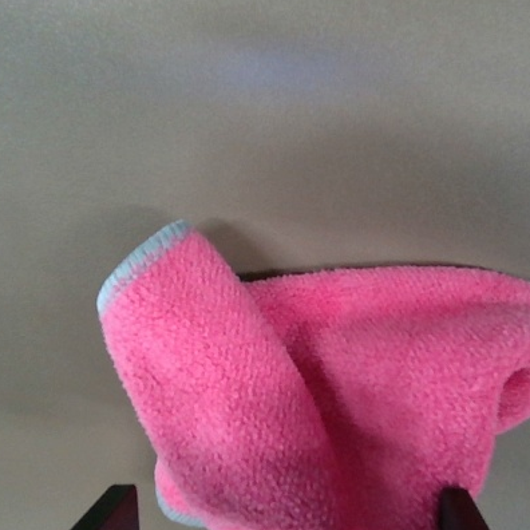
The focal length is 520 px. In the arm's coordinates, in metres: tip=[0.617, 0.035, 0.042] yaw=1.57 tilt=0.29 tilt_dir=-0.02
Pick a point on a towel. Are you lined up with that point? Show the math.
Towel: at (312, 406)
Where the gripper would land: (294, 499)
Offset right in the image ≈ 0.006 m
Offset up in the image ≈ 0.034 m
Image right, in the arm's axes = (cos(yaw), sin(yaw)) = (cos(1.57), sin(1.57)) = (0.001, 1.000)
Image up, in the arm's axes = (-sin(yaw), cos(yaw)) = (-1.000, 0.001)
Move = offset right * image right + offset up * image up = 0.006 * (0.001, 1.000) + 0.034 * (-1.000, 0.001) = (-0.034, 0.006) m
Goal = tip + move = (0.617, 0.035) + (-0.034, 0.006) = (0.583, 0.041) m
Distance to move = sqrt((-0.034)^2 + 0.006^2) = 0.035 m
Lined up (within 0.02 m)? 0.035 >= 0.02, so no
